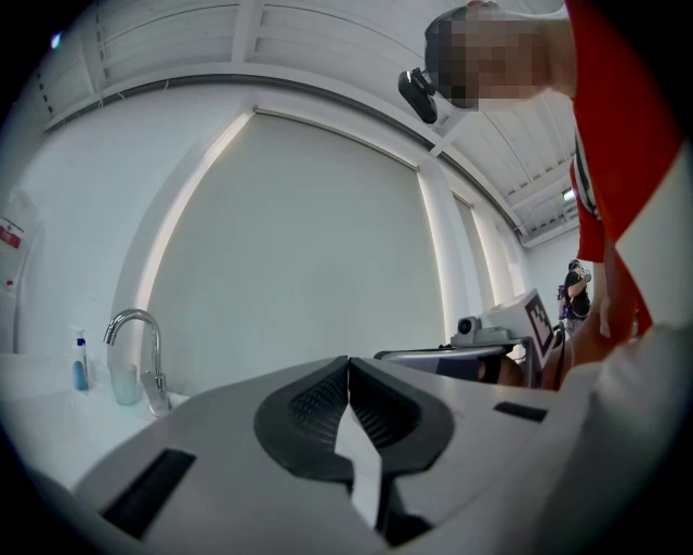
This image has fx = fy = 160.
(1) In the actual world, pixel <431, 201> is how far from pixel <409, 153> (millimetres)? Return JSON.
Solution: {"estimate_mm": 507}
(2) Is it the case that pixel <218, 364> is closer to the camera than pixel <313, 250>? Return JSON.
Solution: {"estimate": true}
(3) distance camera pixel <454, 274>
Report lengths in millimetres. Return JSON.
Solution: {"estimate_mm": 953}
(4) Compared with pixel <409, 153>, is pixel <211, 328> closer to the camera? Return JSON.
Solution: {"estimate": true}
